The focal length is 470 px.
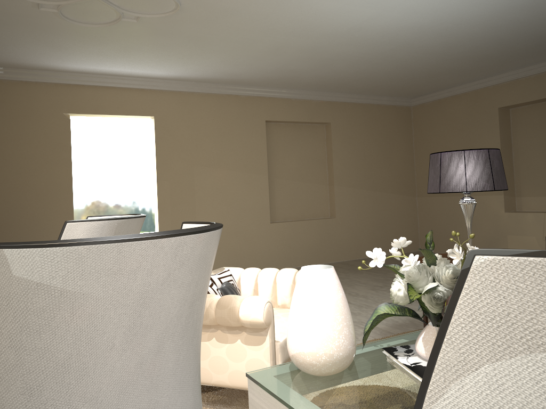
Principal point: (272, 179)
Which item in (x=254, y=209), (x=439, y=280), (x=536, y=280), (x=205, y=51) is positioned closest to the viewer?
(x=536, y=280)

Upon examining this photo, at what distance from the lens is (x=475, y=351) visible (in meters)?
0.30

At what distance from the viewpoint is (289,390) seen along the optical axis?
6.48 m

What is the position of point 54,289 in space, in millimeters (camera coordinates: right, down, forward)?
(-248, 126, 535)

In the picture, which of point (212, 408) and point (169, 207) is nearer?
point (212, 408)

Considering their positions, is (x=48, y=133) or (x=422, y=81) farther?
(x=422, y=81)

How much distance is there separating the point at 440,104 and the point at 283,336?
5.59 metres

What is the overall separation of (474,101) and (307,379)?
432cm

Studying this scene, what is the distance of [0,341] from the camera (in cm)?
55

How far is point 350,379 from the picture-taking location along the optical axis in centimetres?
587

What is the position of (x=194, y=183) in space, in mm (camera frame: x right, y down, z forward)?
(-937, 57, 5625)

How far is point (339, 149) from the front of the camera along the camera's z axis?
6648 mm

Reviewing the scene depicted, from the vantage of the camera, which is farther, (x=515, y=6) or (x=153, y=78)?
(x=153, y=78)

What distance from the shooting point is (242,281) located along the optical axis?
272cm

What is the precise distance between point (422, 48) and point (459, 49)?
0.43m

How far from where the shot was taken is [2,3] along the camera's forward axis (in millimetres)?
3242

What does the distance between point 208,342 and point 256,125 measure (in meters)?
4.23

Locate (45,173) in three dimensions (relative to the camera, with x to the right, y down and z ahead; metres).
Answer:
(-2.35, -0.06, 4.88)

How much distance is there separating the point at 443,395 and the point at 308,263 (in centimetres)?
611

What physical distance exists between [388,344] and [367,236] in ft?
14.4

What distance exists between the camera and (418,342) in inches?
67.1

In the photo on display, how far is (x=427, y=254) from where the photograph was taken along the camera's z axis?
5.43ft

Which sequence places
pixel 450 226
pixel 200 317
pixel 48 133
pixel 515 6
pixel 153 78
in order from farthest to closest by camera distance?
pixel 450 226, pixel 153 78, pixel 48 133, pixel 515 6, pixel 200 317
